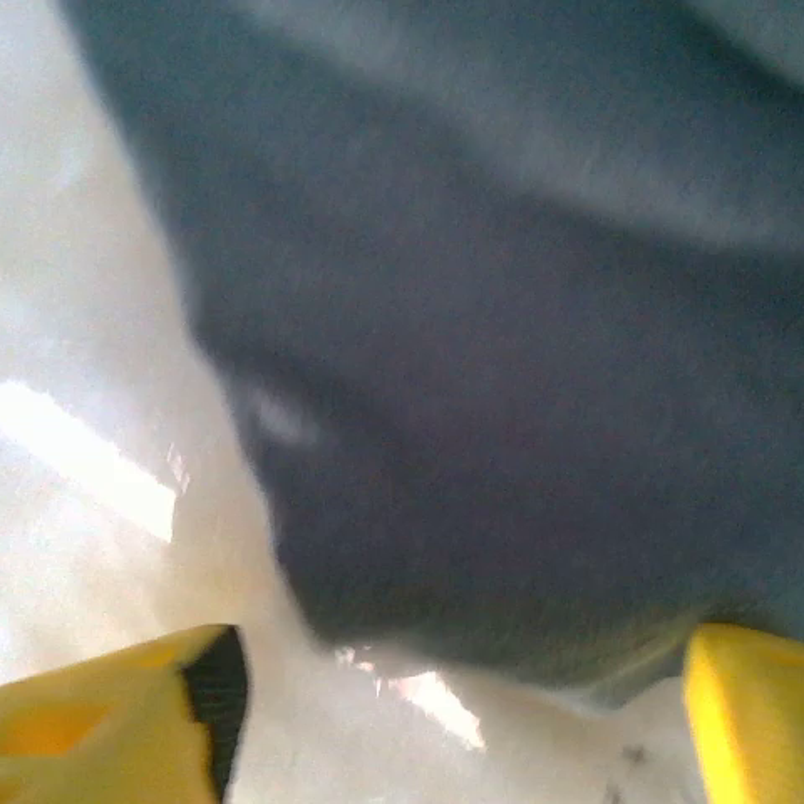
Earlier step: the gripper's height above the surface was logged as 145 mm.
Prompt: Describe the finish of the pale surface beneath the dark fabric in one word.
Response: Shiny

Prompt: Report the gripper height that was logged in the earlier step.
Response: The logged gripper height was 145 mm.

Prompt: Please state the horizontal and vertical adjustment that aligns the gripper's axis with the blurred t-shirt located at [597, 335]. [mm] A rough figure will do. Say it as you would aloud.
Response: twenty millimetres right, thirty-nine millimetres up

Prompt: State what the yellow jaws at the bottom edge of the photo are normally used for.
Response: They are normally used for gripping and picking up objects.

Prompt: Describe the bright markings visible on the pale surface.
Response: There are bright white patches of glare where light reflects off the surface.

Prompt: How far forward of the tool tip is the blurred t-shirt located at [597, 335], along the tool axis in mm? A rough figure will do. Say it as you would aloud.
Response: twenty-five millimetres

